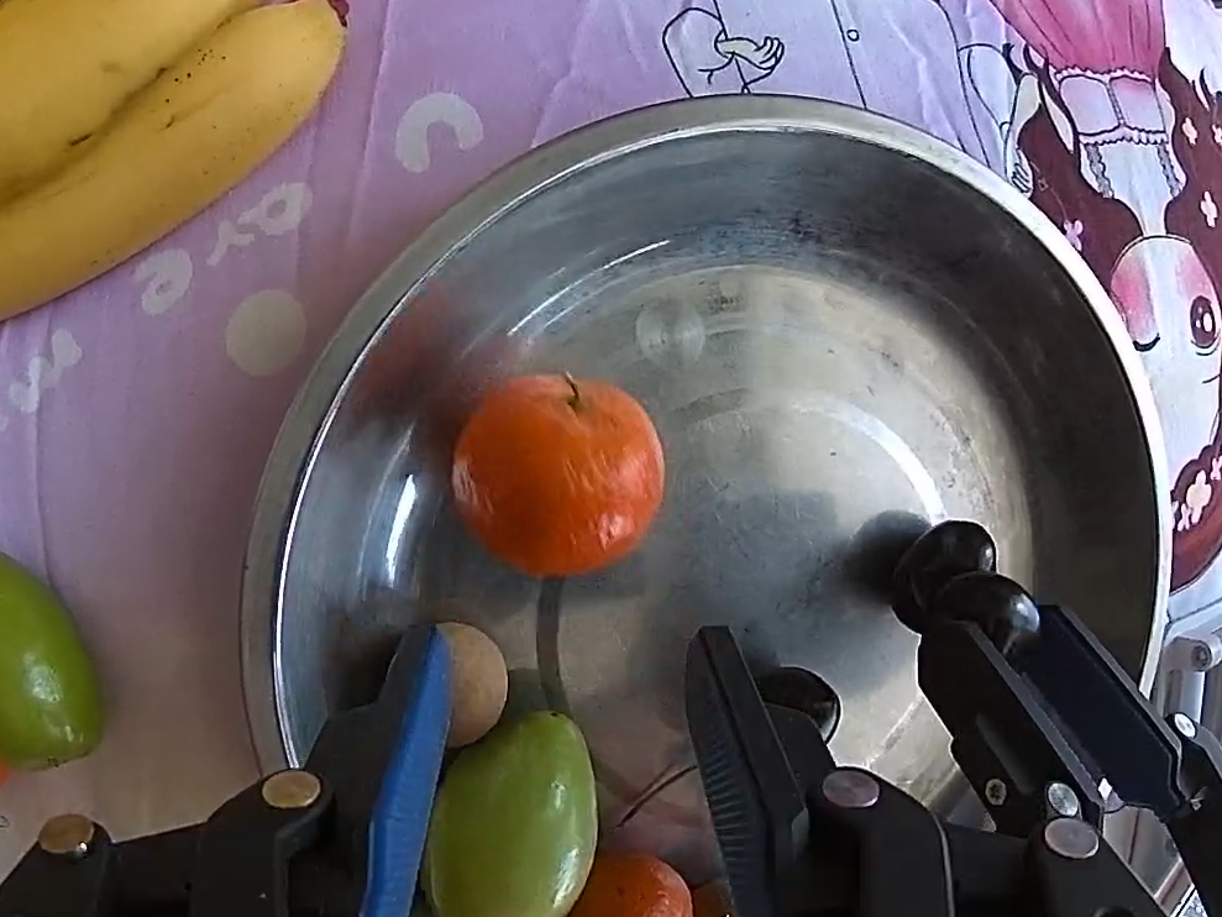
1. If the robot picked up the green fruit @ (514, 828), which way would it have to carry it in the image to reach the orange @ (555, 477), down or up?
up
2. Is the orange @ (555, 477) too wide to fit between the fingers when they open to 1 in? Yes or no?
yes
